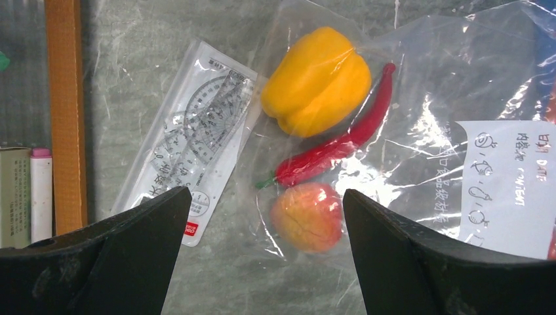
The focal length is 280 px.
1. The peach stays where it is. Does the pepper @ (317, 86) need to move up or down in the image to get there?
down
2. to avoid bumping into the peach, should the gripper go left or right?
left
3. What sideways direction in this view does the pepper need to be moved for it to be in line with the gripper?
left
